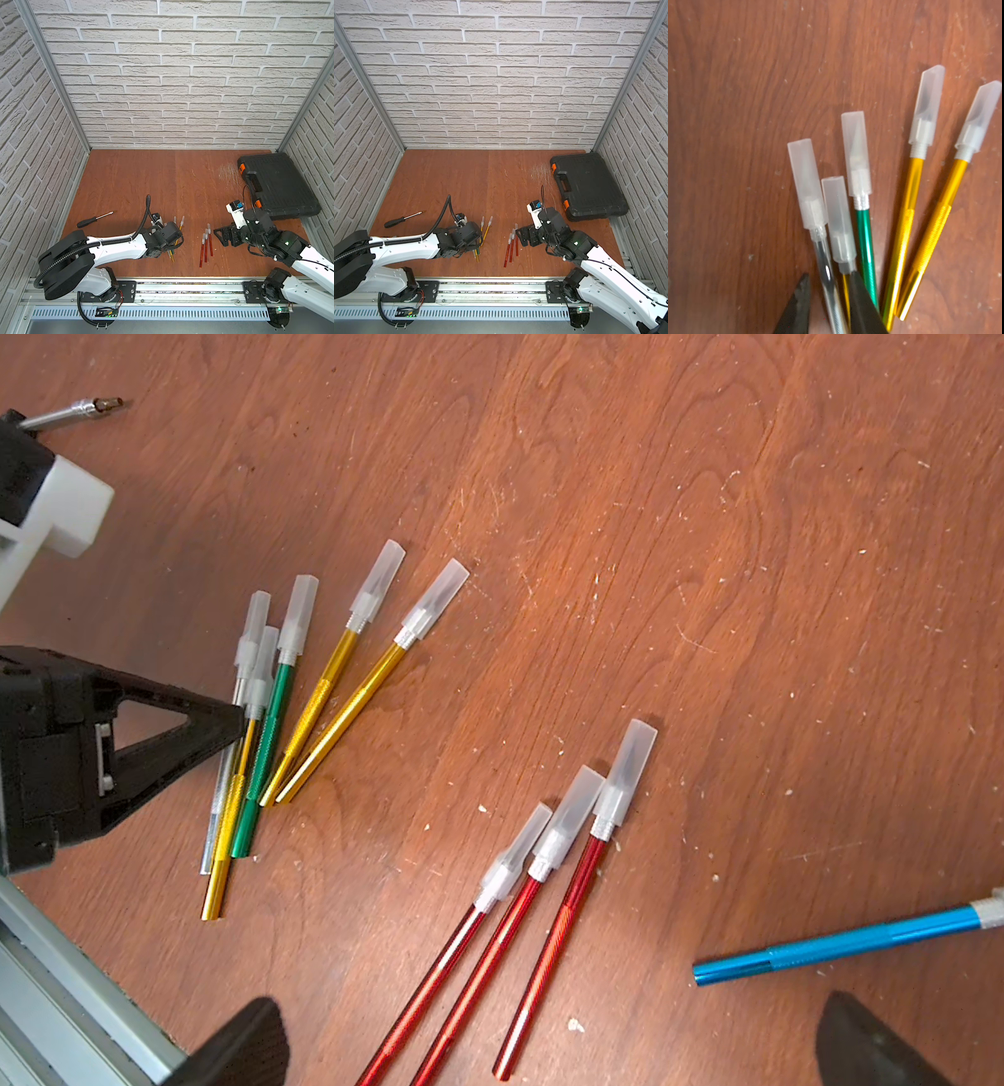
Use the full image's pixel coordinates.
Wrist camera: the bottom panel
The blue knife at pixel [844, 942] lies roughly 14 cm from the fingertips.
